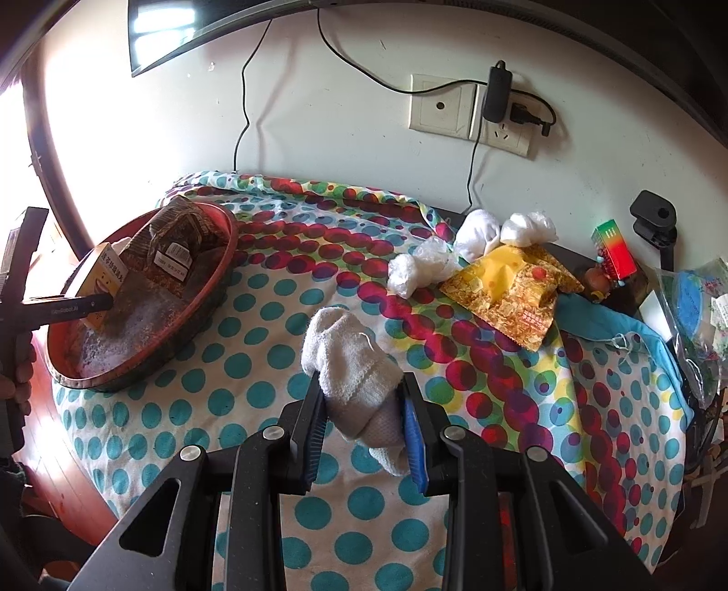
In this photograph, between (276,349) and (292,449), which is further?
(276,349)

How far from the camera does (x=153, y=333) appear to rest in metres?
0.242

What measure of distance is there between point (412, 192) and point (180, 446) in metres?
0.442

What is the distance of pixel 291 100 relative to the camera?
1.139 feet

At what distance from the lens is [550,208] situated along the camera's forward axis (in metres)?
0.334

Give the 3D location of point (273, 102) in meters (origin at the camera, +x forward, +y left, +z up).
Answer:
(0.356, 0.151, 0.347)

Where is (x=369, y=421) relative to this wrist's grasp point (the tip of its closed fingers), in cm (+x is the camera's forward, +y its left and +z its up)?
(-2.8, -0.1, -0.7)

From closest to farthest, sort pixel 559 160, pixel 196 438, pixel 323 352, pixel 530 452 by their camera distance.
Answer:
1. pixel 530 452
2. pixel 323 352
3. pixel 196 438
4. pixel 559 160

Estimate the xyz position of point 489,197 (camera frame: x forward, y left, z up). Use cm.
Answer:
(36.7, -19.0, 16.9)

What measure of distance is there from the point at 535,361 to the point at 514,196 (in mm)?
257

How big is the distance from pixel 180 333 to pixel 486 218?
332mm

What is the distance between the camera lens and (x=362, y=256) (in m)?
0.321

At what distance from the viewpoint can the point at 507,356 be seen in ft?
0.761

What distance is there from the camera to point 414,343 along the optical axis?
0.795ft

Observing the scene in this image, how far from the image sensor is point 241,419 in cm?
19.3

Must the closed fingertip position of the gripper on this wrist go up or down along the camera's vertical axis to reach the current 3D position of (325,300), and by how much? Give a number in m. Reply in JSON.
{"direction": "up", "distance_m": 0.045}

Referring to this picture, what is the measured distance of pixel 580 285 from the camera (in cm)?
24.0

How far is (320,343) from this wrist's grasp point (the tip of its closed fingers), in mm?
34

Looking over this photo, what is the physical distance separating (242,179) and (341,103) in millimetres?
205

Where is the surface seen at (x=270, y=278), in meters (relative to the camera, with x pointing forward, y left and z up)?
(0.296, 0.102, 0.034)

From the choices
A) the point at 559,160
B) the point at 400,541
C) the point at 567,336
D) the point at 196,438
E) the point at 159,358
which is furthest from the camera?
the point at 559,160

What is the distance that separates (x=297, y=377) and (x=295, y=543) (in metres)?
0.132

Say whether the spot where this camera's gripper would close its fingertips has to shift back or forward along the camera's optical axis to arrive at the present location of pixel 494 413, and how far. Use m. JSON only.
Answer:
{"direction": "forward", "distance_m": 0.068}

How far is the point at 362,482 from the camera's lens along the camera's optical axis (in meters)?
0.166

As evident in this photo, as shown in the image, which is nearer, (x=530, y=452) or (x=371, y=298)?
(x=530, y=452)

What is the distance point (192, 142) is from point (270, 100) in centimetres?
24.3

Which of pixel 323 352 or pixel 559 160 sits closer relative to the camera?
pixel 323 352
